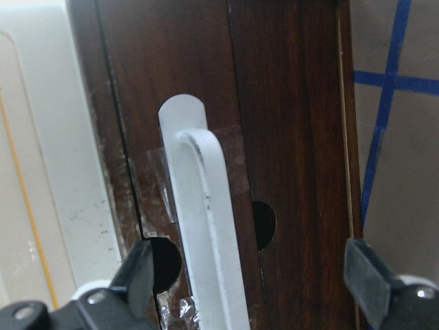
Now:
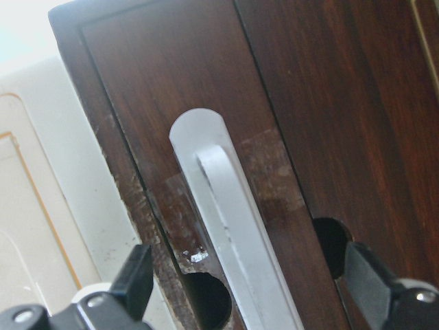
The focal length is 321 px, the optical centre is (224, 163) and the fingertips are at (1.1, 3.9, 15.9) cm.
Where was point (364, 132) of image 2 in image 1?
[296, 140]
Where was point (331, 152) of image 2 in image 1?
[273, 152]
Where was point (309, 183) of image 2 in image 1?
[254, 173]
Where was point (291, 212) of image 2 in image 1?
[239, 194]
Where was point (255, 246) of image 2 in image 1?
[226, 215]
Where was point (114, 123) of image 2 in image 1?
[110, 90]
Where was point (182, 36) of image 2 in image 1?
[183, 29]
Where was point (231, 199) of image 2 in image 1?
[216, 175]
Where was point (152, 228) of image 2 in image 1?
[127, 193]
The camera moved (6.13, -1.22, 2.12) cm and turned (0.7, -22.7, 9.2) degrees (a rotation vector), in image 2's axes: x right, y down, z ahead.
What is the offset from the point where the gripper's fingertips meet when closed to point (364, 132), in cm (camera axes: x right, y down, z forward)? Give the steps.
Same point in image 1: (296, 140)
Lens distortion: small
With the camera's turn undone = (296, 140) rotated by (-0.7, 22.7, -9.2) degrees = (445, 115)
Parallax in x = 445 - 364 = 81 px
Pixels from centre = 445 - 224 = 221 px
Depth = (focal length * move right - pixels from centre * move ahead) / parallax = (321 * 6.13 - 221 * 2.12) / 81 = (1967.73 - 468.52) / 81 = 1499.21 / 81 = 18.5 cm
Right of the camera = (x - centre x) * depth / focal length = (364 - 224) * 18.5 / 321 = 8.1 cm
Down from the camera = (y - centre y) * depth / focal length = (132 - 163) * 18.5 / 321 = -1.8 cm
Offset = (right, down, depth) - fingertips = (8.1, -1.8, 18.5) - (1.1, 3.9, 15.9) = (7.0, -5.7, 2.6) cm
If I closed now, would that point be between the fingertips? no
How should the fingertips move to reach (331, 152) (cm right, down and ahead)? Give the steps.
Same point in image 1: (273, 152)
Lens distortion: small
With the camera's turn undone = (273, 152) rotated by (-0.7, 22.7, -9.2) degrees = (416, 134)
Parallax in x = 416 - 331 = 85 px
Pixels from centre = 416 - 224 = 192 px
Depth = (focal length * move right - pixels from centre * move ahead) / parallax = (321 * 6.13 - 192 * 2.12) / 85 = (1967.73 - 407.04) / 85 = 1560.69 / 85 = 18.4 cm
Right of the camera = (x - centre x) * depth / focal length = (331 - 224) * 18.4 / 321 = 6.1 cm
Down from the camera = (y - centre y) * depth / focal length = (152 - 163) * 18.4 / 321 = -0.6 cm
Offset = (right, down, depth) - fingertips = (6.1, -0.6, 18.4) - (1.1, 3.9, 15.9) = (5.0, -4.5, 2.5) cm
If I closed now, would that point be between the fingertips? no
